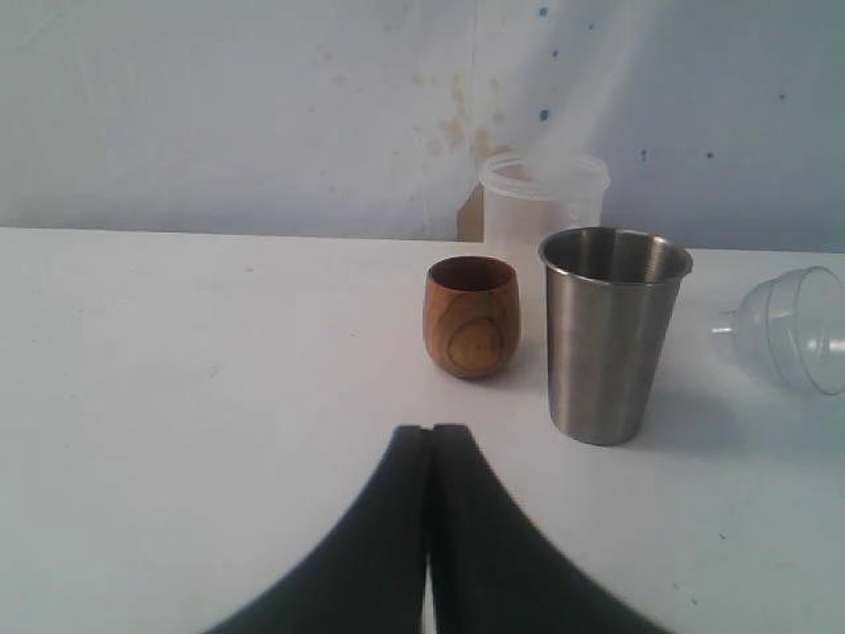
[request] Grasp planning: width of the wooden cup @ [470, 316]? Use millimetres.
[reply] 70 millimetres.
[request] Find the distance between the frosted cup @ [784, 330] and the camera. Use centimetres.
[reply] 48.7 centimetres.
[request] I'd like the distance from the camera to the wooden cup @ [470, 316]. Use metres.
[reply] 0.459 metres.
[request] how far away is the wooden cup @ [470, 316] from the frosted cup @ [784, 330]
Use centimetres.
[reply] 23.7 centimetres.
